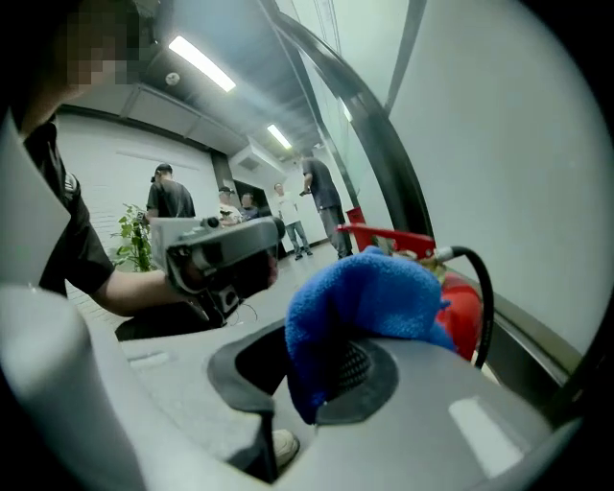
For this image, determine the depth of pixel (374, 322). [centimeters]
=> around 7.9 centimeters
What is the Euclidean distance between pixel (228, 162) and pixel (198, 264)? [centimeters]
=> around 421.4 centimeters
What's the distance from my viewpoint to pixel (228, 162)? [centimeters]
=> around 320.1 centimeters
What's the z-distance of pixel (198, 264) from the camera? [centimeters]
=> around 13.1 centimeters
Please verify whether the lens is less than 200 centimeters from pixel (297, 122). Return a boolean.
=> false
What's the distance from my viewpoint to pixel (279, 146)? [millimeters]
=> around 3930 millimeters
